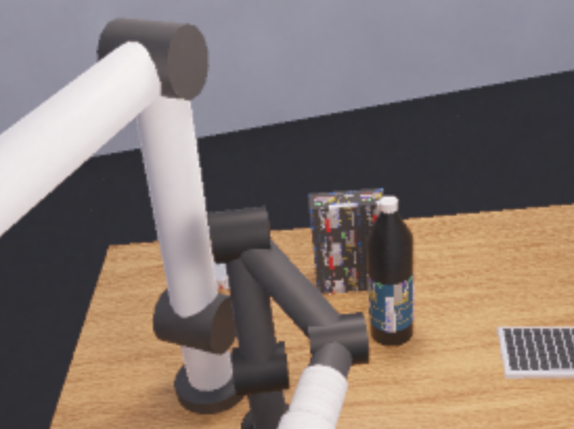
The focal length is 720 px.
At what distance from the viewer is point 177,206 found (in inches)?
43.82

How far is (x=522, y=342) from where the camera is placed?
4.377 feet

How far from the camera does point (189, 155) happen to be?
3.580 ft

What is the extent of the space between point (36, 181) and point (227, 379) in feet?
2.007

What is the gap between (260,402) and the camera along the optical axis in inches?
45.35

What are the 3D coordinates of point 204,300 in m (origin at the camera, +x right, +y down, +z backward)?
(-0.135, 0.144, -1.202)

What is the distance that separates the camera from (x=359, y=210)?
143.5 cm

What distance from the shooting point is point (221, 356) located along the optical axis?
1274 mm

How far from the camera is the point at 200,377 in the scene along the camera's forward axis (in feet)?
4.212

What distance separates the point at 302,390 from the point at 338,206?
539mm

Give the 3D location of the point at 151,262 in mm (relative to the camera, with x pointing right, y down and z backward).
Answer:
(-313, 117, -1723)

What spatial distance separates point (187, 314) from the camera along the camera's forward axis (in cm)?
120.9

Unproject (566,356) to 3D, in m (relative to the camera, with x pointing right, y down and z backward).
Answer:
(0.526, 0.269, -1.288)

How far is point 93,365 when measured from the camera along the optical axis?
4.736 ft
